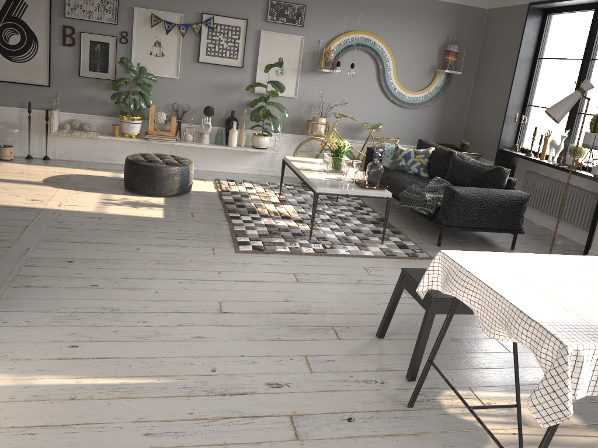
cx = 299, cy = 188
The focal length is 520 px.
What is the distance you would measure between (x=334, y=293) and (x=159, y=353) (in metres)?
1.39

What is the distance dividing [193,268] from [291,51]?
3941 millimetres

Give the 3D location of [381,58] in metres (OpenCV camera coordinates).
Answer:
(1.13, -1.78, 7.08)

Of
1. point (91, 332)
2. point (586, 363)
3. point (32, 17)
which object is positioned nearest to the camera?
point (586, 363)

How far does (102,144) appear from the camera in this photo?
6.57 m

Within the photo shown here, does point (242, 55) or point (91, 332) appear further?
point (242, 55)

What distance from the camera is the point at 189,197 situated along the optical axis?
5.54 meters

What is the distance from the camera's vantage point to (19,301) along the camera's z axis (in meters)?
2.96

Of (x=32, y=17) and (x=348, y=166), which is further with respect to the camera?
(x=32, y=17)

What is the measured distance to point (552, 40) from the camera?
6.57m

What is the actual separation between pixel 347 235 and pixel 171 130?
2.84 m

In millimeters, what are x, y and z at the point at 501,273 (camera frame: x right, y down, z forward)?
(834, 350, 2124)

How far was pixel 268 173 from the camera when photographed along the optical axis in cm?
715

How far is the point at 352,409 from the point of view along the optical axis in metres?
2.39

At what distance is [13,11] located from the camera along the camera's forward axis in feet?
19.6

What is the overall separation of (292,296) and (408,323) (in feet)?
2.54

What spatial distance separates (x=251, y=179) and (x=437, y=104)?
9.62 feet

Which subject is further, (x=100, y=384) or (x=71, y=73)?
(x=71, y=73)

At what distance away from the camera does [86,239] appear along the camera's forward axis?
4004mm

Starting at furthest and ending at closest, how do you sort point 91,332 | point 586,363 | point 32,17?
1. point 32,17
2. point 91,332
3. point 586,363

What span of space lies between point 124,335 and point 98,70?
4.48 metres

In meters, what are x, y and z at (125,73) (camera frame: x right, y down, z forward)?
(-2.16, -1.44, 6.42)

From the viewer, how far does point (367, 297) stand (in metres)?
3.62
